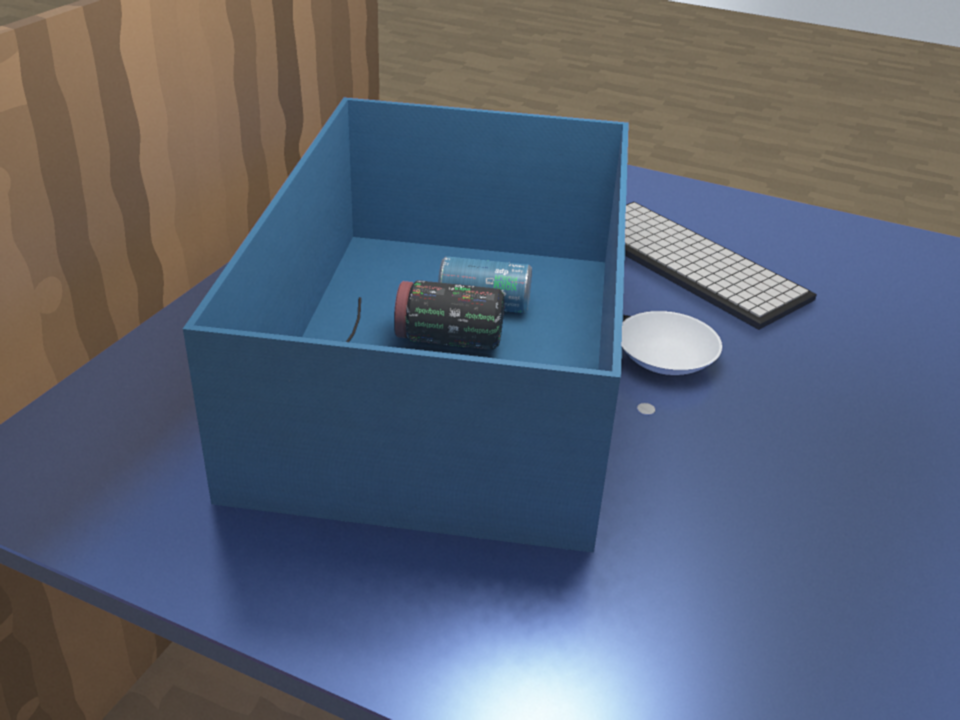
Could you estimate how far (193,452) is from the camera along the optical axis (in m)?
1.09

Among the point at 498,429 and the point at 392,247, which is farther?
the point at 392,247

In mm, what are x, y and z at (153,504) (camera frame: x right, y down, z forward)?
(-340, 150, 1026)

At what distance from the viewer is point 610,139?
1364mm

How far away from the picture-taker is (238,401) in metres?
0.94

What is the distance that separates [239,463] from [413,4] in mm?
4606

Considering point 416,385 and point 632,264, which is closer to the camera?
point 416,385

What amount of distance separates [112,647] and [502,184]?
99.2 cm

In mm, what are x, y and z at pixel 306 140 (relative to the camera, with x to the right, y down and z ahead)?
(-307, -388, 1743)

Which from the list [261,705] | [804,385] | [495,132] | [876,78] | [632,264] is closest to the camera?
[804,385]

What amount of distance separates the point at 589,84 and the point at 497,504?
359.0 cm

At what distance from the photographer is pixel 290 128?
168.7 centimetres

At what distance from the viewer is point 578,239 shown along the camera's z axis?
1458 mm

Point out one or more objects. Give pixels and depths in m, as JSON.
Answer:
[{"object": "bowl", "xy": [670, 342], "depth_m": 1.304}, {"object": "keyboard", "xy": [710, 269], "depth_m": 1.441}]

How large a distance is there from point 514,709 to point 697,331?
622 millimetres

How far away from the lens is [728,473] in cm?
110.1

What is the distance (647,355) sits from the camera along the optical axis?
4.190ft

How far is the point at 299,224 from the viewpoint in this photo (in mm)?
1213
